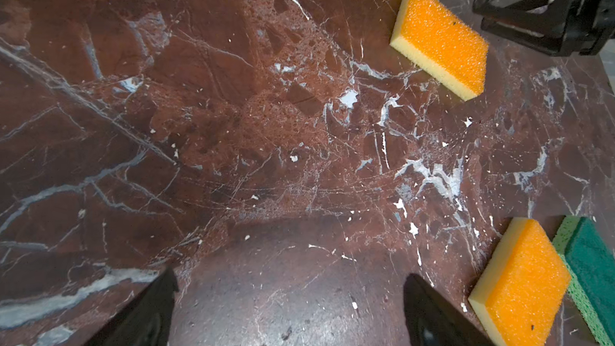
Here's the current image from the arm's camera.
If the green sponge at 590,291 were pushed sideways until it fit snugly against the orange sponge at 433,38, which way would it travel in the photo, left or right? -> Left.
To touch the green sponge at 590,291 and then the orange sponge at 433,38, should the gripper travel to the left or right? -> Left.
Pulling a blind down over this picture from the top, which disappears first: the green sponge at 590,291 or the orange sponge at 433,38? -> The orange sponge.
